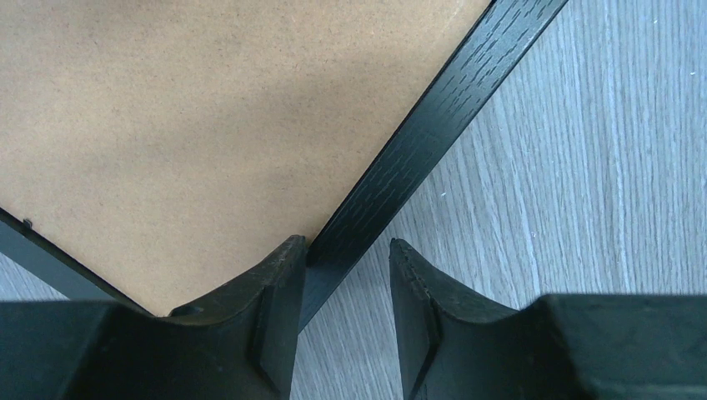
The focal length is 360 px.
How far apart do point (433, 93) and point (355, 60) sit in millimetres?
30

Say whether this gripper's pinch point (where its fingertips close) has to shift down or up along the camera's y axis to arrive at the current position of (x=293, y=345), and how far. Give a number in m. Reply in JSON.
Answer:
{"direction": "down", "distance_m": 0.027}

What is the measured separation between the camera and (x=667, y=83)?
0.429ft

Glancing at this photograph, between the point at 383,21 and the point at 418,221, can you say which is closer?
the point at 383,21

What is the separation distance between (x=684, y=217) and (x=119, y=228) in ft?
0.80

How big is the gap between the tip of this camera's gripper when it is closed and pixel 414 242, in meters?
0.03

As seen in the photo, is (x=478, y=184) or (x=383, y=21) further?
(x=478, y=184)

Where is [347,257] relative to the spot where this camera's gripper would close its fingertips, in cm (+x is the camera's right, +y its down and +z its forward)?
(0.0, 0.5, 0.1)

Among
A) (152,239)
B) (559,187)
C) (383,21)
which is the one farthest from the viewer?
(152,239)

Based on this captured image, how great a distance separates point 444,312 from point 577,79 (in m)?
0.12

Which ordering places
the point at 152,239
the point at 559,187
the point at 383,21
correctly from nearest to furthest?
the point at 383,21 < the point at 559,187 < the point at 152,239

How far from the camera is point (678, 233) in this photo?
14.4cm

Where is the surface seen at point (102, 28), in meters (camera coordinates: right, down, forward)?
(-0.097, -0.068, 0.138)

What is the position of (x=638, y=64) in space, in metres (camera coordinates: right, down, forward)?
(0.105, -0.051, 0.130)

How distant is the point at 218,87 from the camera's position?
138 millimetres

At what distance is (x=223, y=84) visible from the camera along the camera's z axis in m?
0.14

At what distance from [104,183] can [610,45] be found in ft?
0.70

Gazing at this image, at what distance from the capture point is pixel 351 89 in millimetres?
131

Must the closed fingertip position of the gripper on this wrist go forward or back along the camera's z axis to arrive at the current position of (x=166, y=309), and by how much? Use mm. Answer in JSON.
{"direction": "forward", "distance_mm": 31}

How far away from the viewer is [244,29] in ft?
0.43

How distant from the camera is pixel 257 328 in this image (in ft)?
0.24

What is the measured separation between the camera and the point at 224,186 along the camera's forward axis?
0.15 m

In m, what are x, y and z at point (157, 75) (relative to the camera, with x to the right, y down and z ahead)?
(-0.077, -0.050, 0.141)

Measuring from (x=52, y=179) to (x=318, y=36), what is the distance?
0.14 meters

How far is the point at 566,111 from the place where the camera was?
13.8cm

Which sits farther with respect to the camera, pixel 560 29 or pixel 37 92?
pixel 37 92

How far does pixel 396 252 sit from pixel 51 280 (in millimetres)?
178
